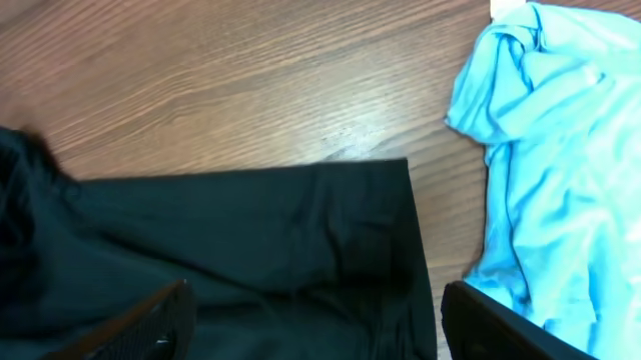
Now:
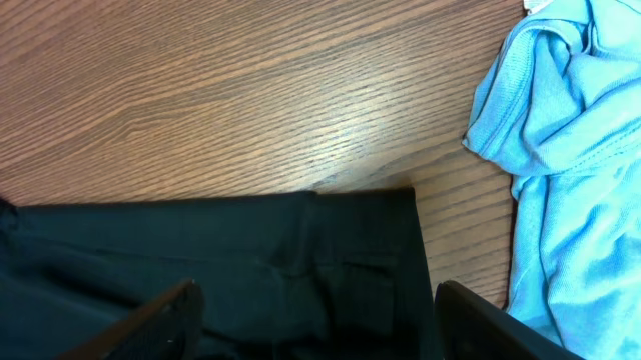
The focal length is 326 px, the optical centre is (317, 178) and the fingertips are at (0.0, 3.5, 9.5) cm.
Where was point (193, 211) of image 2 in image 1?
[224, 182]
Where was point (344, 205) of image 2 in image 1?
[349, 174]
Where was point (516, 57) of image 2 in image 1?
[483, 54]
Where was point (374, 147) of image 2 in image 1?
[375, 126]
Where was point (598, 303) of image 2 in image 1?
[550, 244]
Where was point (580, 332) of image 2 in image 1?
[537, 266]
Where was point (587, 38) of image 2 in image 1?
[537, 39]
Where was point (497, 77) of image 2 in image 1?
[470, 69]
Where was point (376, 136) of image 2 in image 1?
[376, 118]
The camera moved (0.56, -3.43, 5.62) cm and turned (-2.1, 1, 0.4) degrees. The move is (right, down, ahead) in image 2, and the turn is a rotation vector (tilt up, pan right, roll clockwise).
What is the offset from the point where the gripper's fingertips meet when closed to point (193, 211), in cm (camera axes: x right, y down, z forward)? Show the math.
Same point in image 1: (224, 182)
Lens distortion: small
Without the rotation = (224, 182) rotated by (2.1, -1, -0.4) degrees = (218, 171)
Shift in y = 171 - 211 = -40 px
Pixels from centre = 171 - 178 = -7 px
Depth = (focal length · move down - pixels from centre · move ahead) / shift = (326 · (-3.43) - (-7) · 5.62) / (-40) = (-1118.18 - (-39.34)) / (-40) = -1078.84 / (-40) = 27.0 cm
Right of the camera = (x - centre x) · depth / focal length = (193 - 317) · 27.0 / 326 = -10.3 cm
Down from the camera = (y - centre y) · depth / focal length = (211 - 178) · 27.0 / 326 = 2.7 cm
From the fingertips = (right, down, depth) - fingertips = (-10.3, 2.7, 27.0) - (0.0, 3.5, 9.5) = (-10.3, -0.8, 17.5) cm
Between the fingers? no
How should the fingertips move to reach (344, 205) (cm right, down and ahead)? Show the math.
Same point in image 1: (349, 174)
Lens distortion: small
Without the rotation = (349, 174) rotated by (2.1, -1, -0.4) degrees = (343, 162)
Shift in y = 162 - 205 = -43 px
Pixels from centre = 162 - 178 = -16 px
Depth = (focal length · move down - pixels from centre · move ahead) / shift = (326 · (-3.43) - (-16) · 5.62) / (-43) = (-1118.18 - (-89.92)) / (-43) = -1028.26 / (-43) = 23.9 cm
Right of the camera = (x - centre x) · depth / focal length = (344 - 317) · 23.9 / 326 = 2.0 cm
Down from the camera = (y - centre y) · depth / focal length = (205 - 178) · 23.9 / 326 = 2.0 cm
From the fingertips = (right, down, depth) - fingertips = (2.0, 2.0, 23.9) - (0.0, 3.5, 9.5) = (2.0, -1.5, 14.4) cm
Between the fingers? no
